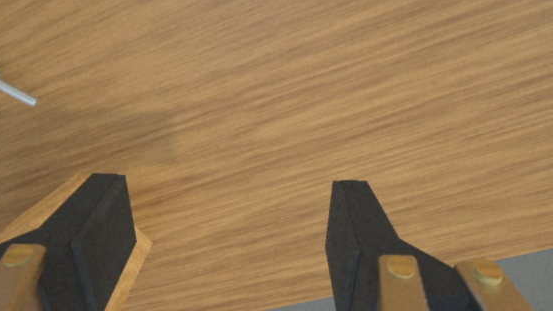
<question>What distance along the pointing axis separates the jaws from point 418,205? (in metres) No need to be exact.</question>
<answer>0.05 metres</answer>
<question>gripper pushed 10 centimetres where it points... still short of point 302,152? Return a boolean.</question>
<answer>false</answer>
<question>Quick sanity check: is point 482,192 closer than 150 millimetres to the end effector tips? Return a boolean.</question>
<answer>true</answer>
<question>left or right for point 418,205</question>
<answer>right</answer>
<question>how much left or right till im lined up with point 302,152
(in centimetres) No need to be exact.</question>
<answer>right 2 centimetres</answer>
